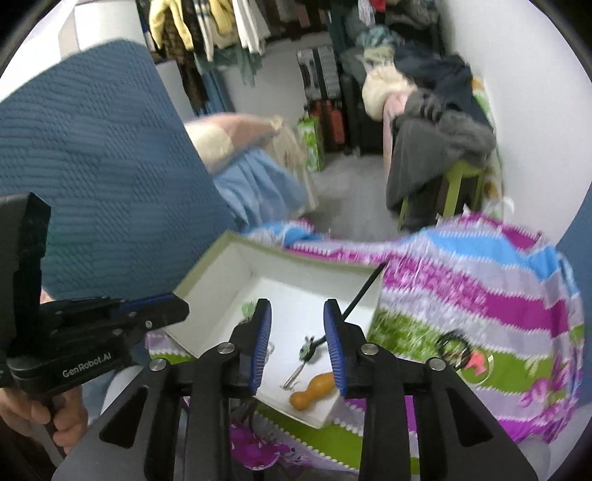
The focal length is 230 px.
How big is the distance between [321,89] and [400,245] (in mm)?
1405

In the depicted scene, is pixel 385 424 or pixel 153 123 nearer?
pixel 385 424

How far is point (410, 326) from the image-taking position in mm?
268

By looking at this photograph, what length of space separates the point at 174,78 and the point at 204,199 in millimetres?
2345

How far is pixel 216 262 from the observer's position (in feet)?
1.101

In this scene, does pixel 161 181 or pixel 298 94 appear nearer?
pixel 161 181

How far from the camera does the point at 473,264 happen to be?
30.8 cm

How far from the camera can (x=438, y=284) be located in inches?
11.79

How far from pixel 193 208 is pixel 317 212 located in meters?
0.877

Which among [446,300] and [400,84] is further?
[400,84]

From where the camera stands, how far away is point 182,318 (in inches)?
5.93

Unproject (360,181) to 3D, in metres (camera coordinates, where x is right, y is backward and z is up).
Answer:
(0.402, -1.307, 0.394)

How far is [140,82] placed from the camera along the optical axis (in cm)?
22.7

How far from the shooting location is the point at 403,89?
75.2 centimetres

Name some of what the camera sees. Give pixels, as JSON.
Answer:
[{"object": "pink charm", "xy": [477, 362]}, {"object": "black cord", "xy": [306, 348]}]

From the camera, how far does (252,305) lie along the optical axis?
358 millimetres

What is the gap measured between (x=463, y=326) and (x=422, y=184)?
563 mm

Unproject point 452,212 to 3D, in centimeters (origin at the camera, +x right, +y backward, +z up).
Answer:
(54.7, -64.0, 11.6)
